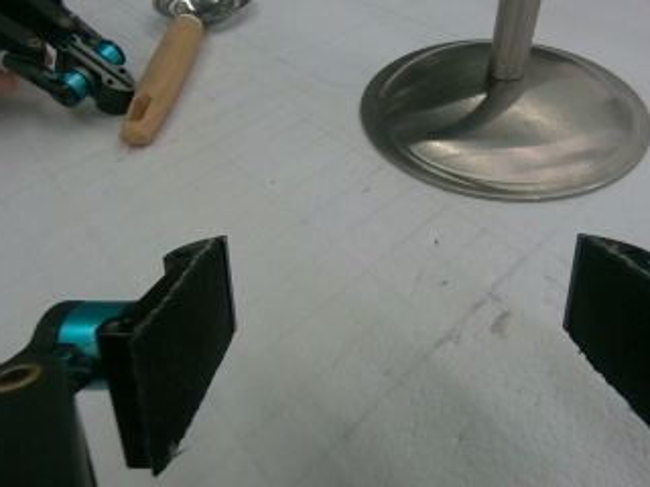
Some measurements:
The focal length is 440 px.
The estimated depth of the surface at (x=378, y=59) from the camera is 28 cm.
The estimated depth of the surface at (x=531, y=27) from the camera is 20 cm.
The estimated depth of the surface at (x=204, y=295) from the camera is 9 cm.
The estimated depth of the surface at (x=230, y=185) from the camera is 21 cm.
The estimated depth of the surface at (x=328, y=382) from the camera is 14 cm.
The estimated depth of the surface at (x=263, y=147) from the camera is 23 cm.
